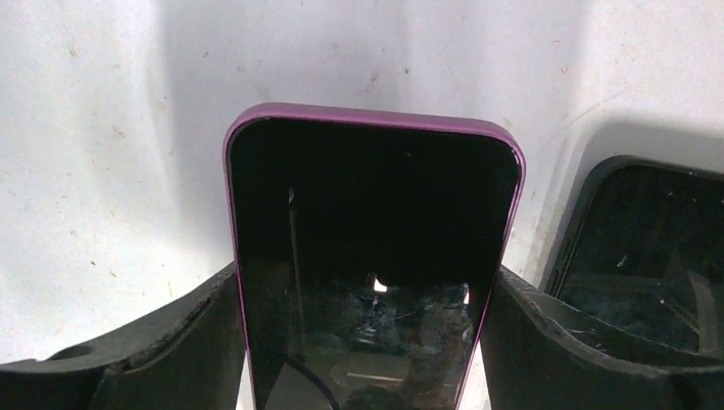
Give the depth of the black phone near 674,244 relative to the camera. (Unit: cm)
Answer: 14.4 centimeters
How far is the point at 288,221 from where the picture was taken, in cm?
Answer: 10.9 centimeters
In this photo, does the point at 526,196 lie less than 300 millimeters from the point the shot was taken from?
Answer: yes
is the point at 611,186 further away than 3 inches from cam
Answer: yes
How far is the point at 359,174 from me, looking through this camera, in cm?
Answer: 10.1 centimeters
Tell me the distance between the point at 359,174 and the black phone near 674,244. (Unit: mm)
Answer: 116 millimeters
